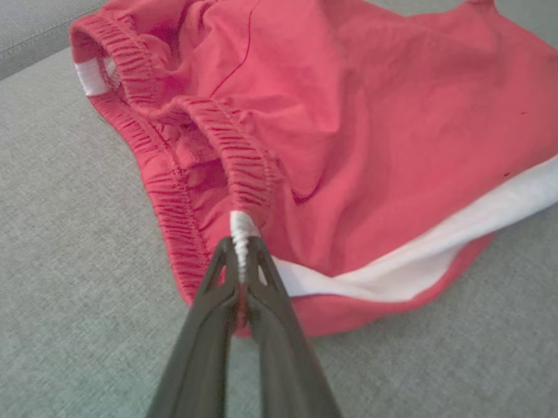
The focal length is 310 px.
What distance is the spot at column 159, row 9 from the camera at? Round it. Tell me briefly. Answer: The depth is 18cm.
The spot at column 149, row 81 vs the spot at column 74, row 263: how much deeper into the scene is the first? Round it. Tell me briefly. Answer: The spot at column 149, row 81 sits 3cm further back.
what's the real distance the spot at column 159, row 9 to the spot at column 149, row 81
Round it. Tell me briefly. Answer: Around 6cm, point to point.
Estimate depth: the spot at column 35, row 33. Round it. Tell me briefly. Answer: 38cm.
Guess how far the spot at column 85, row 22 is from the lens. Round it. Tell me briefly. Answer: Somewhere near 14cm.
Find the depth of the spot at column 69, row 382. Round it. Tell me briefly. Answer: Roughly 10cm.
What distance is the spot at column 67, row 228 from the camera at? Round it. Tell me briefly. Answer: It's about 13cm away.
